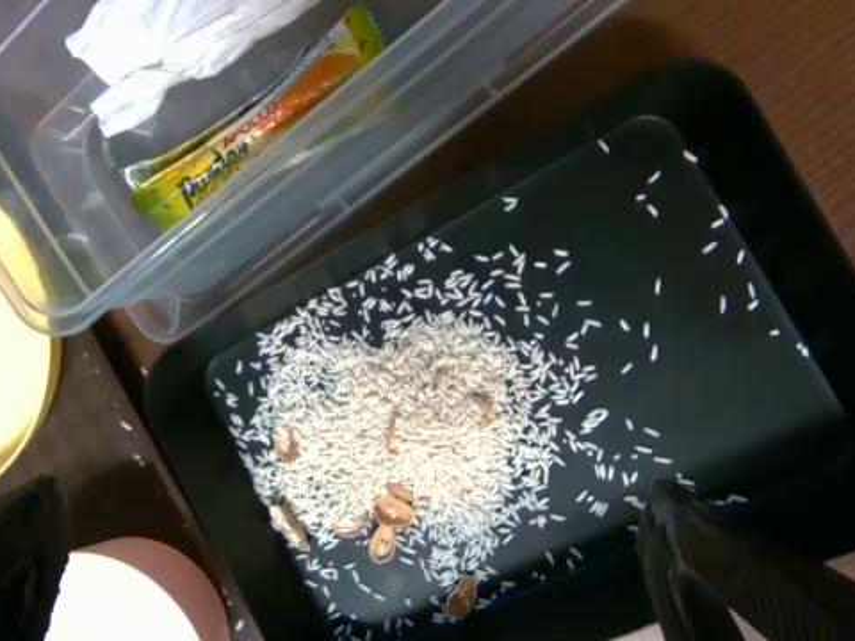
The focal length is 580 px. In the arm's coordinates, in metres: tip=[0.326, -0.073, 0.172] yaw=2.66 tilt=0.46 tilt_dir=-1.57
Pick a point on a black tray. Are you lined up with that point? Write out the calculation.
Black tray: at (789, 446)
Spot straight below the gripper: (435, 386)
Gap right in the picture ≈ 0.145 m
Gap up in the picture ≈ -0.020 m
Picture right, in the arm's axes = (cos(yaw), sin(yaw)) = (cos(2.66), sin(2.66)) = (-0.886, 0.463)
Picture up, in the arm's axes = (-sin(yaw), cos(yaw)) = (-0.463, -0.886)
Move = gap right × picture right + gap up × picture up = 0.145 × (-0.886, 0.463) + (-0.020) × (-0.463, -0.886) = (-0.119, 0.085) m
New position = tip + move = (0.326, -0.073) + (-0.119, 0.085) = (0.207, 0.012) m
Distance to move = √((-0.119)² + 0.085²) = 0.146 m
Lined up (within 0.02 m)? 0.146 ≥ 0.02, so no
